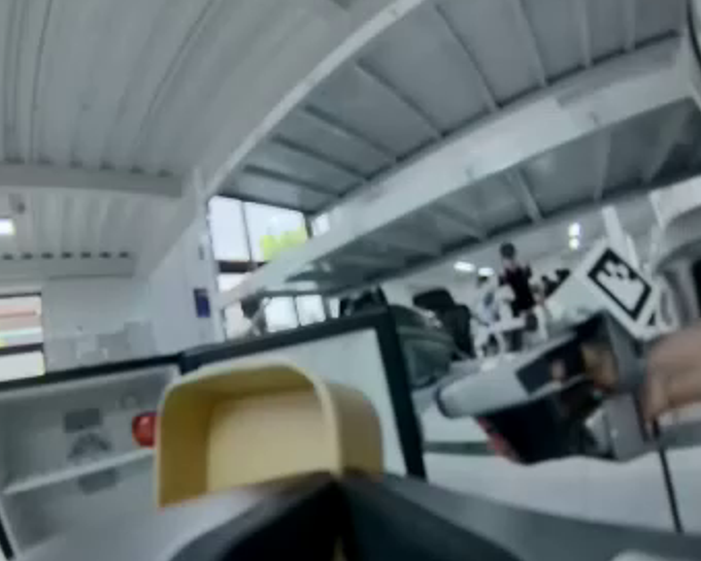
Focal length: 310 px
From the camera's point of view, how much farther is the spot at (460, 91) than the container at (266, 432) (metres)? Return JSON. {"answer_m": 0.762}
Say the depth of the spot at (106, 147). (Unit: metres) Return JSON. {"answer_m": 1.877}
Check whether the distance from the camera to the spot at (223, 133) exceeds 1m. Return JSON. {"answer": true}
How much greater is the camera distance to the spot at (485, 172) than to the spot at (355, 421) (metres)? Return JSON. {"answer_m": 0.364}
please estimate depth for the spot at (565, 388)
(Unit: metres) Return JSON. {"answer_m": 0.200}
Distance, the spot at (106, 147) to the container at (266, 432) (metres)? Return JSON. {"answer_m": 2.697}
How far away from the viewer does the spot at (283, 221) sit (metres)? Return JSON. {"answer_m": 4.799}
